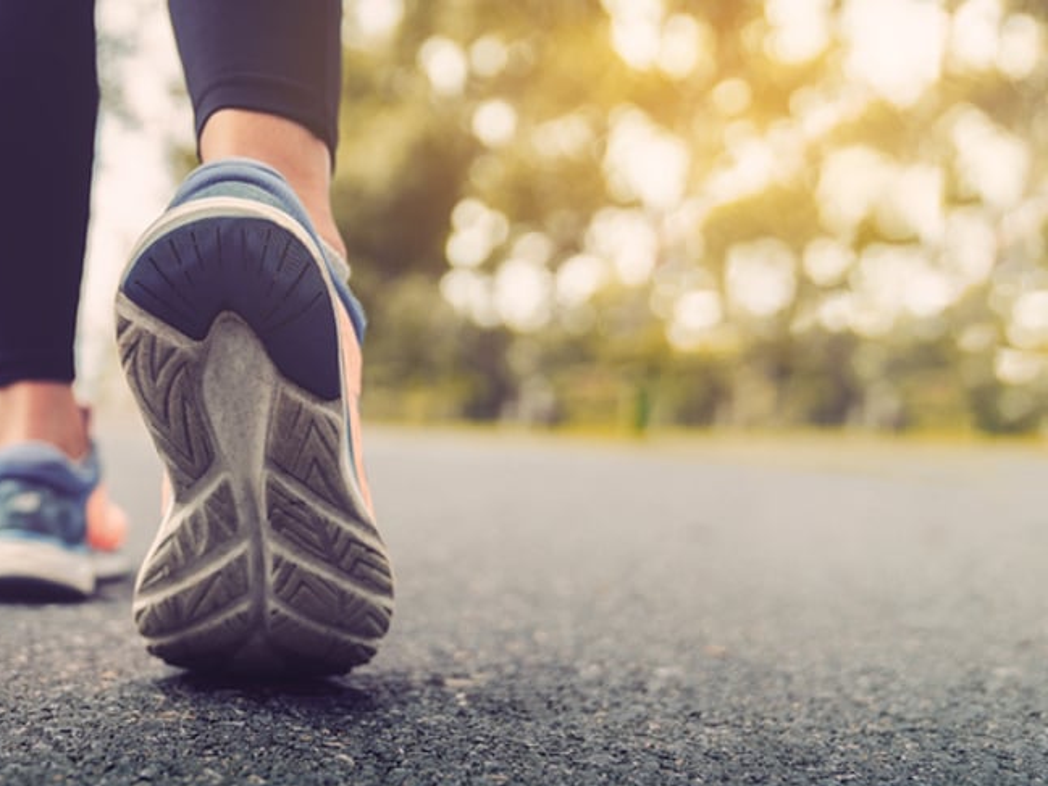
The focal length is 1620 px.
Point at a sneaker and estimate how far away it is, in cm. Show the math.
Location: (252, 433)
Edge pixels: (218, 162), (276, 670)
Size in pixels = √((276 − 218)² + (670 − 162)²) = 511 px
Actual size ≈ 20.0 cm
Depth = focal length × actual size ÷ size in pixels = 1620 × 20.0 ÷ 511 = 63.4 cm
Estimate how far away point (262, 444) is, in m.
0.63
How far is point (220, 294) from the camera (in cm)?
61.7
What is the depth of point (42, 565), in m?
0.86
